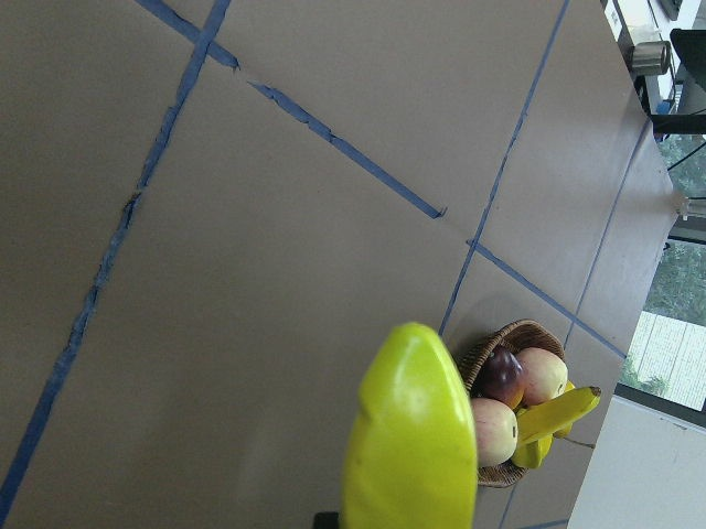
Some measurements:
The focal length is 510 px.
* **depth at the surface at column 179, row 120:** 0.333 metres
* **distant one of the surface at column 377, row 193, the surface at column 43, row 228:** the surface at column 377, row 193
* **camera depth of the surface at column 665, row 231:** 1.205 metres
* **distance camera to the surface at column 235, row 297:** 0.394 metres
